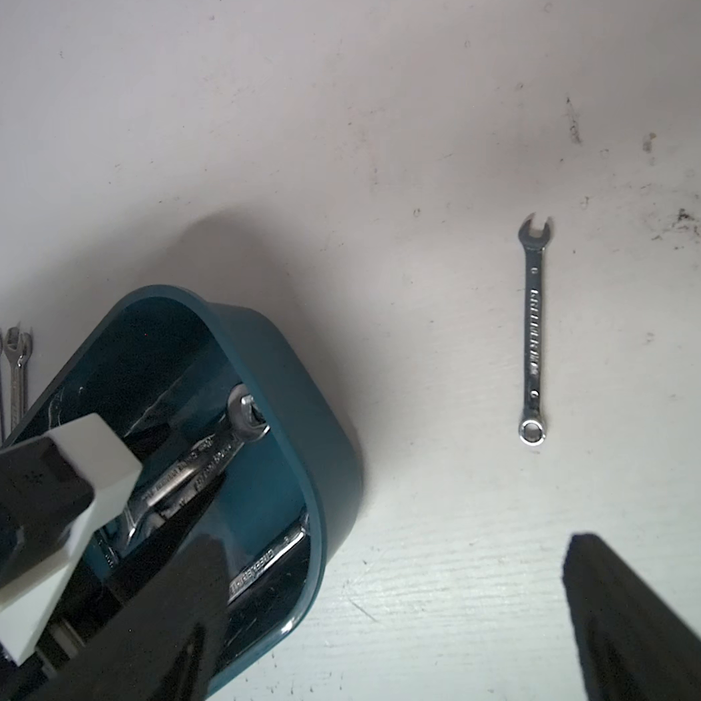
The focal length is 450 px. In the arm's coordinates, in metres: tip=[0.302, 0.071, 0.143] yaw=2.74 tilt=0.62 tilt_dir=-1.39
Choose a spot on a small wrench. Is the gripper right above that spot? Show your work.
Small wrench: pixel (534, 242)
Where the gripper would land: (495, 424)
Error right in the picture: about 0.019 m
Error up in the picture: about 0.083 m
Picture right, in the arm's axes = (cos(yaw), sin(yaw)) = (cos(2.74), sin(2.74)) = (-0.920, 0.391)
Picture up, in the arm's axes = (-sin(yaw), cos(yaw)) = (-0.391, -0.920)
Move = error right * picture right + error up * picture up = 0.019 * (-0.920, 0.391) + 0.083 * (-0.391, -0.920) = (-0.050, -0.069) m
New position = tip + move = (0.302, 0.071) + (-0.050, -0.069) = (0.252, 0.002) m
Distance to move = sqrt((-0.050)^2 + (-0.069)^2) = 0.085 m
Lined up (within 0.02 m)? 0.085 >= 0.02, so no
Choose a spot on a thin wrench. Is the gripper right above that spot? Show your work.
Thin wrench: pixel (14, 339)
Where the gripper would land: (495, 424)
Error right in the picture: about -0.375 m
Error up in the picture: about 0.030 m
Picture right, in the arm's axes = (cos(yaw), sin(yaw)) = (cos(2.74), sin(2.74)) = (-0.920, 0.391)
Picture up, in the arm's axes = (-sin(yaw), cos(yaw)) = (-0.391, -0.920)
Move = error right * picture right + error up * picture up = -0.375 * (-0.920, 0.391) + 0.030 * (-0.391, -0.920) = (0.333, -0.174) m
New position = tip + move = (0.302, 0.071) + (0.333, -0.174) = (0.635, -0.103) m
Distance to move = sqrt(0.333^2 + (-0.174)^2) = 0.376 m
Lined up (within 0.02 m)? 0.376 >= 0.02, so no
